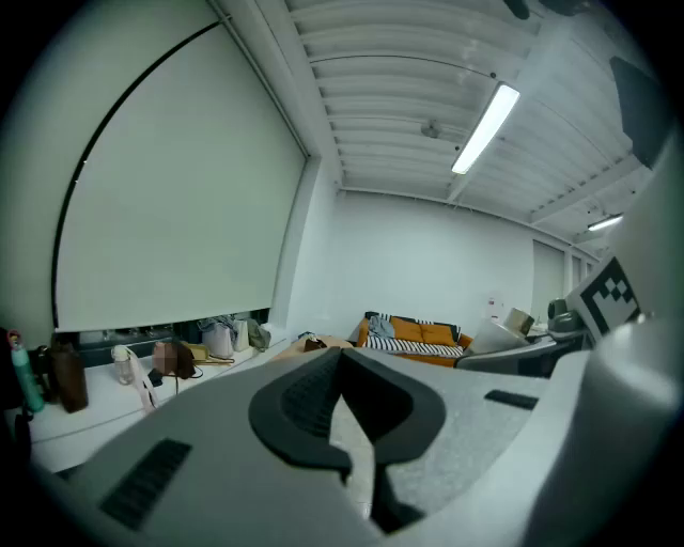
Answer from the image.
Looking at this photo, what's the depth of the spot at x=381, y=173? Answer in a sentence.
Its depth is about 2.42m.

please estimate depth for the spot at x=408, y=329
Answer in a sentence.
I'd say 2.21m.

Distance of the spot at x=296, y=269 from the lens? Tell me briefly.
About 1.75m.

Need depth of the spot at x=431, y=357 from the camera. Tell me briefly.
Looks like 1.71m.

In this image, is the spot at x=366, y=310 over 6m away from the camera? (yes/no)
no

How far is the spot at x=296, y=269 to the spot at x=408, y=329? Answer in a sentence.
My estimate is 1.81m.

